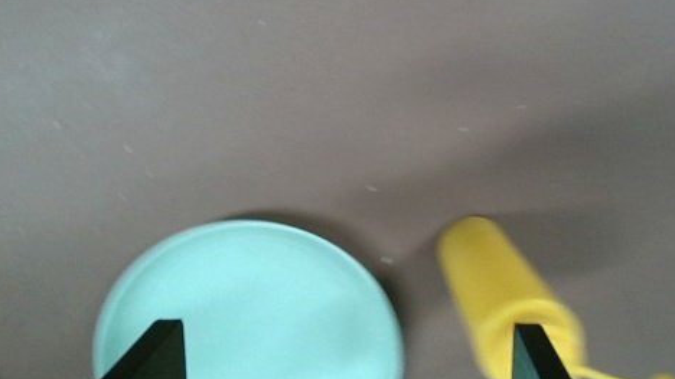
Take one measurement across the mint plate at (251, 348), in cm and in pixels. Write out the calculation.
Physical size ≈ 20.3 cm
Edges: (93, 348), (403, 348)
Apparent size = 403 − 93 = 310 px
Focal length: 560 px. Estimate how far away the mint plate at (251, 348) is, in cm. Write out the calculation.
Depth = focal length × physical size / apparent size = 560 × 20.3 / 310 = 36.7 cm
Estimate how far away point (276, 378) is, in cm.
39.3
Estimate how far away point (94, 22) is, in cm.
35.3
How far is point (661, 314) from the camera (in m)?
0.41
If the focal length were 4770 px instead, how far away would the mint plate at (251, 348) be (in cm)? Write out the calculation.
Depth = focal length × physical size / apparent size = 4770 × 20.3 / 310 = 312.4 cm
